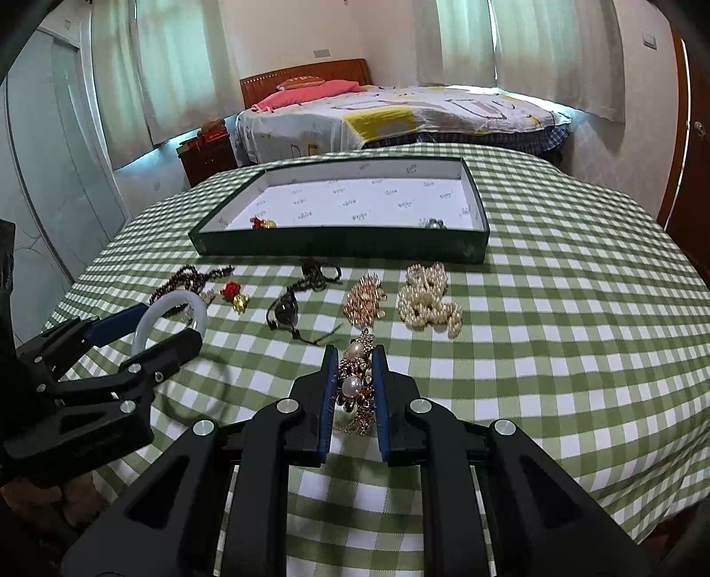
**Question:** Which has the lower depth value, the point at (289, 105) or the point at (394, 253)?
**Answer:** the point at (394, 253)

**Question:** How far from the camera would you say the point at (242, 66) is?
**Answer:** around 1772 mm

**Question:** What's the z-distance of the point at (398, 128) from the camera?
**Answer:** around 670 mm

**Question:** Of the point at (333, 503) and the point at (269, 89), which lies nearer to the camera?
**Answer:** the point at (333, 503)

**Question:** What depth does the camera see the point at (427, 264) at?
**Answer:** around 237 mm

